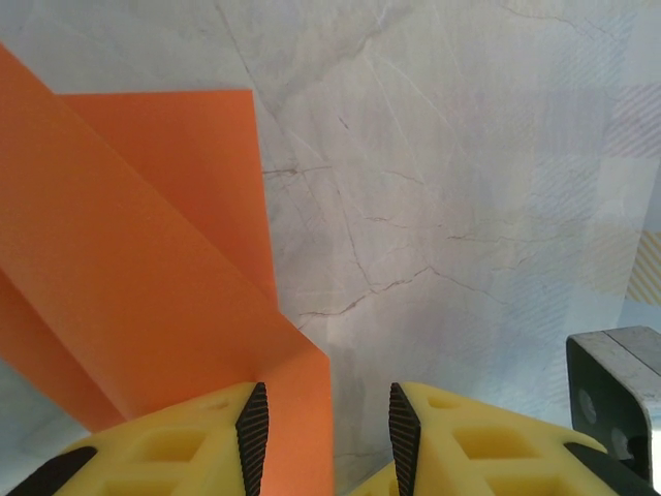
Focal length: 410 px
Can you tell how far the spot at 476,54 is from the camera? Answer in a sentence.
The spot at 476,54 sits about 16 centimetres away.

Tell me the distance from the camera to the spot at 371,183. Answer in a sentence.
The spot at 371,183 sits about 14 centimetres away.

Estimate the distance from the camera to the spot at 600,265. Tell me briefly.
35 centimetres from the camera.

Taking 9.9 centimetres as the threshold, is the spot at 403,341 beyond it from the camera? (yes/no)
Yes.

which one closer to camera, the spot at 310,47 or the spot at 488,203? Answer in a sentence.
That would be the spot at 310,47.

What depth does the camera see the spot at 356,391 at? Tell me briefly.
Maybe 16 centimetres.

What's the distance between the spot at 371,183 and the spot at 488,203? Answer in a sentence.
I'd say 8 centimetres.

